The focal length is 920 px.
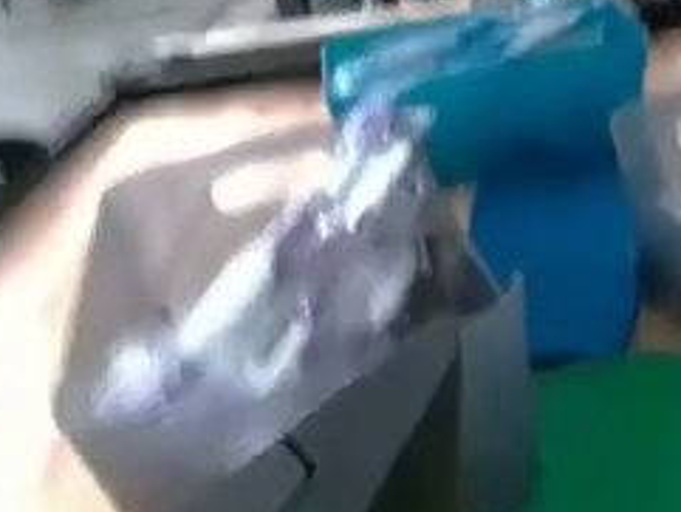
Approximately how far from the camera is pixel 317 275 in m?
0.333

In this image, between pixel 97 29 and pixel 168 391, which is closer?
pixel 168 391

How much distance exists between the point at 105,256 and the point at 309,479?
314 millimetres

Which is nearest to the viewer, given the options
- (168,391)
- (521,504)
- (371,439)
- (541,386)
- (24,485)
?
(371,439)

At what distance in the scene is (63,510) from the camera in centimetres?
36.4

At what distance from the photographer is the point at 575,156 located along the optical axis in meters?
0.505

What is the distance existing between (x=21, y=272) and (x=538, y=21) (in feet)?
1.102

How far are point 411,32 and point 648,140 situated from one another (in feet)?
0.854

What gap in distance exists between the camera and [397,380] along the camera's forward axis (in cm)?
9.1

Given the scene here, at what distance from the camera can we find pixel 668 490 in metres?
0.287

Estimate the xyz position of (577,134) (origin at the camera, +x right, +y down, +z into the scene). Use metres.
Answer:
(0.138, -0.071, 0.516)

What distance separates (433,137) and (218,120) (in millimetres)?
240

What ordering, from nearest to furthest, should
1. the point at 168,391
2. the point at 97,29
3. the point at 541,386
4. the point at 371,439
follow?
1. the point at 371,439
2. the point at 168,391
3. the point at 541,386
4. the point at 97,29

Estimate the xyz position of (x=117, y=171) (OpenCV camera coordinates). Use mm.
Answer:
(-148, -59, 661)

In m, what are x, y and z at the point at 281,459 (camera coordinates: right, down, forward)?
(-0.004, 0.016, 0.075)

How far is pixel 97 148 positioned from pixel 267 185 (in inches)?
12.47

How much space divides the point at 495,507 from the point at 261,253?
11.8 cm

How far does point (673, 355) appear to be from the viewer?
0.339 meters

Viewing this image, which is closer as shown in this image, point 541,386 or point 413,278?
point 541,386

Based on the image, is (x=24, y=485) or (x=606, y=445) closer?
(x=606, y=445)

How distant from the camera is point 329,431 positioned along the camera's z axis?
0.261 ft

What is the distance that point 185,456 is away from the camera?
265 mm

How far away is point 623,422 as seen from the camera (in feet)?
1.046
